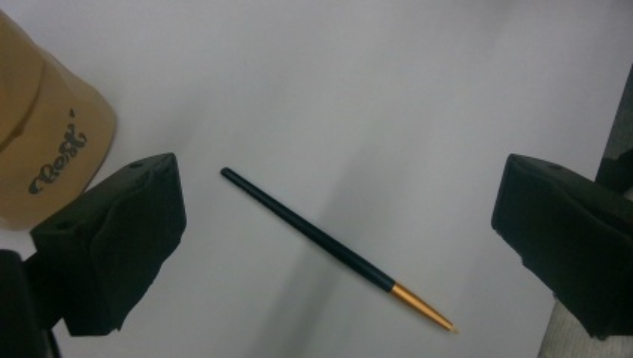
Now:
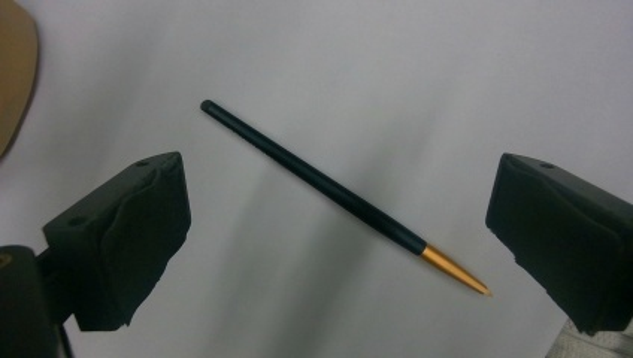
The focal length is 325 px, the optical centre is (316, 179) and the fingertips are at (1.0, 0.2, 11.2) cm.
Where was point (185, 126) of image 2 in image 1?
[208, 189]
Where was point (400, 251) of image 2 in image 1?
[374, 289]
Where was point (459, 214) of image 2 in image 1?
[431, 257]
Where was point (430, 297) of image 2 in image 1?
[403, 334]
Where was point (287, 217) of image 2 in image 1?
[280, 260]
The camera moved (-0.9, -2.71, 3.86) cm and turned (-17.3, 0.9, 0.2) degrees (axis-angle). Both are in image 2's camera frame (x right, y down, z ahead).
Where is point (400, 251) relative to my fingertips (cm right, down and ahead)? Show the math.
Match in image 1: (374, 289)
Lens distortion: small
With the camera's turn undone = (374, 289) rotated by (17.3, -0.9, -0.2) degrees = (366, 187)
Shift in y = 187 - 251 = -64 px
Pixels from centre = 187 - 179 = 8 px
Depth = (focal length * move down - pixels from centre * move ahead) / shift = (325 * (-2.71) - 8 * 3.86) / (-64) = (-880.75 - 30.88) / (-64) = -911.63 / (-64) = 14.2 cm
Right of the camera = (x - centre x) * depth / focal length = (400 - 316) * 14.2 / 325 = 3.7 cm
Down from the camera = (y - centre y) * depth / focal length = (251 - 179) * 14.2 / 325 = 3.1 cm
Offset = (right, down, depth) - fingertips = (3.7, 3.1, 14.2) - (1.0, 0.2, 11.2) = (2.7, 2.9, 3.0) cm
Would closing now pinch that exact spot? no
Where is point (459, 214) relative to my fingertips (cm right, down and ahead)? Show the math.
Match in image 1: (431, 257)
Lens distortion: small
With the camera's turn undone = (431, 257) rotated by (17.3, -0.9, -0.2) degrees = (423, 157)
Shift in y = 157 - 214 = -57 px
Pixels from centre = 157 - 179 = -22 px
Depth = (focal length * move down - pixels from centre * move ahead) / shift = (325 * (-2.71) - (-22) * 3.86) / (-57) = (-880.75 - (-84.92)) / (-57) = -795.83 / (-57) = 14.0 cm
Right of the camera = (x - centre x) * depth / focal length = (459 - 316) * 14.0 / 325 = 6.2 cm
Down from the camera = (y - centre y) * depth / focal length = (214 - 179) * 14.0 / 325 = 1.5 cm
Offset = (right, down, depth) - fingertips = (6.2, 1.5, 14.0) - (1.0, 0.2, 11.2) = (5.2, 1.3, 2.8) cm
Would closing now pinch that exact spot? no
